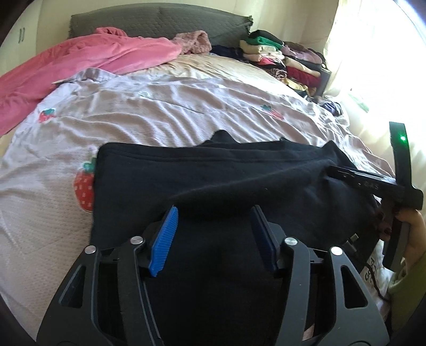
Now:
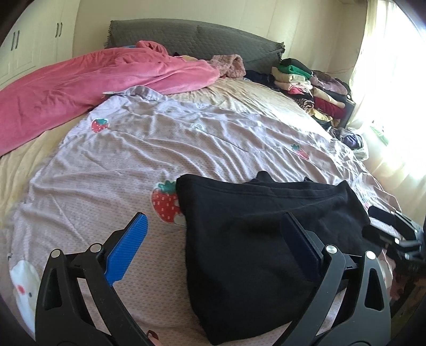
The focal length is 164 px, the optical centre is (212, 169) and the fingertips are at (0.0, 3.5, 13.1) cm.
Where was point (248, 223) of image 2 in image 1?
[192, 202]
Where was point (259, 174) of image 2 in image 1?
[215, 134]
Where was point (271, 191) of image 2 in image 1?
[231, 154]
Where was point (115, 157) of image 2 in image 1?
[50, 143]
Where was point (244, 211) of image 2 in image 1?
[185, 185]
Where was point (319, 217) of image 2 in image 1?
[306, 183]
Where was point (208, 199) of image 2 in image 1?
[127, 172]
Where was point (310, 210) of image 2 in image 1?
[292, 175]
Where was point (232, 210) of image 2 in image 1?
[165, 185]
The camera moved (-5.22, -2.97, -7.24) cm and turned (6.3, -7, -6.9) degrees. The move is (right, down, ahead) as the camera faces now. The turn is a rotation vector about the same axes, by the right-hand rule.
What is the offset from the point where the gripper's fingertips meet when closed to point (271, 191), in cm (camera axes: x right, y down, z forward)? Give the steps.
Match in image 1: (231, 154)
Lens distortion: too large to triangulate
Estimated depth ≈ 26.4 cm
Right of the camera ≈ 10.0 cm
Down from the camera ≈ 3.7 cm
Offset = (right, down, depth) - fingertips = (10.0, 3.7, 26.4) - (0.0, 3.5, 13.1) = (10.0, 0.2, 13.3) cm
Would the fingertips close on that exact spot? no
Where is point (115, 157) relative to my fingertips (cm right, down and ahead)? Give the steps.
Match in image 1: (50, 143)
Lens distortion: too large to triangulate
Estimated depth ≈ 27.2 cm
Right of the camera ≈ -18.5 cm
Down from the camera ≈ -2.3 cm
Offset = (right, down, depth) - fingertips = (-18.5, -2.3, 27.2) - (0.0, 3.5, 13.1) = (-18.5, -5.8, 14.1) cm
Would the fingertips close on that exact spot? no
